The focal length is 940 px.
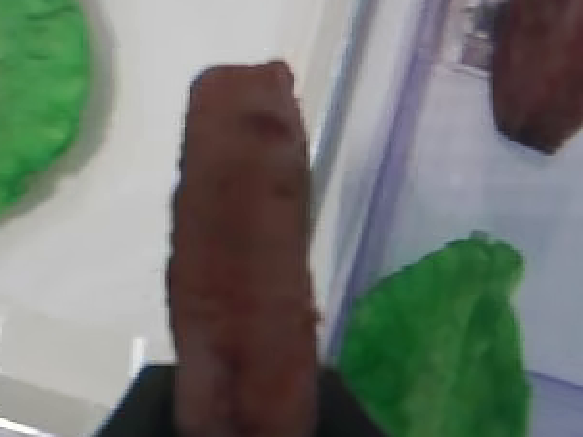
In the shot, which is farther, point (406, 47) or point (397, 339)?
point (406, 47)

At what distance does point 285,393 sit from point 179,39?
0.771ft

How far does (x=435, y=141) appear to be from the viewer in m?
0.320

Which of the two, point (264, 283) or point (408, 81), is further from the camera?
point (408, 81)

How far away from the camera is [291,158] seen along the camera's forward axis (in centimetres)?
10.5

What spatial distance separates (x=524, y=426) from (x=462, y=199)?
9.6cm

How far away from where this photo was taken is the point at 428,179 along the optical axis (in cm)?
32.1

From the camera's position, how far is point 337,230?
1.049ft

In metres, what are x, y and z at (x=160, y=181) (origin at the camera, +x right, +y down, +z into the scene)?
(-0.044, -0.012, 0.316)

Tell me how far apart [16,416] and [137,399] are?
0.223m

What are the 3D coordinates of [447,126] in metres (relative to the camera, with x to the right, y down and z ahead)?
(0.052, -0.031, 0.320)

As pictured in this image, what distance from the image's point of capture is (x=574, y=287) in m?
0.322

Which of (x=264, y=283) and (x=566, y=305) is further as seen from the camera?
(x=566, y=305)

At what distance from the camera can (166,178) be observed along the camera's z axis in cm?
31.6

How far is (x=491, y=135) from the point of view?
12.62 inches

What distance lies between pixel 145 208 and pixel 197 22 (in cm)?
6.5

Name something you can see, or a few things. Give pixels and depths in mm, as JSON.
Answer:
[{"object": "round dark reddish-brown meat patty", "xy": [237, 264], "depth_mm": 97}]

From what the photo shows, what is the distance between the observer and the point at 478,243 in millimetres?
270
